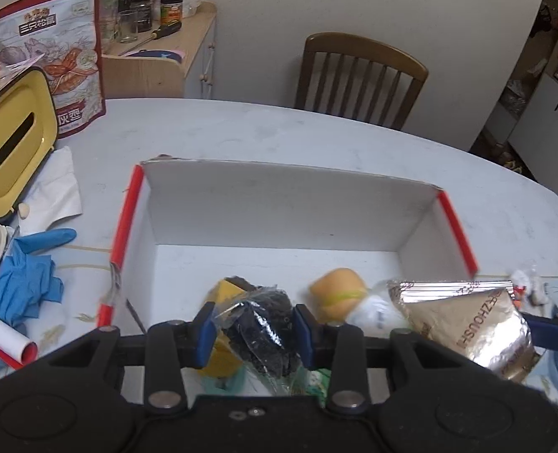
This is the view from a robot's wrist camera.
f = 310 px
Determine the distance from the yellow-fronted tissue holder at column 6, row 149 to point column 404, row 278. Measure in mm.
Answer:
They're about 485 mm apart.
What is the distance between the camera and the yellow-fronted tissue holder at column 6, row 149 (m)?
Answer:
0.246 m from the camera.
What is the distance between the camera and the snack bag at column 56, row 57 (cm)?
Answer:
29.3 cm, roughly.
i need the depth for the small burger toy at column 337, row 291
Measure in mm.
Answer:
Approximately 258 mm.
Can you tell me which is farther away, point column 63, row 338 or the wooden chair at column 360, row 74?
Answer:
The wooden chair at column 360, row 74 is farther.
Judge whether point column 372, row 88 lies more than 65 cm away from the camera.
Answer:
yes
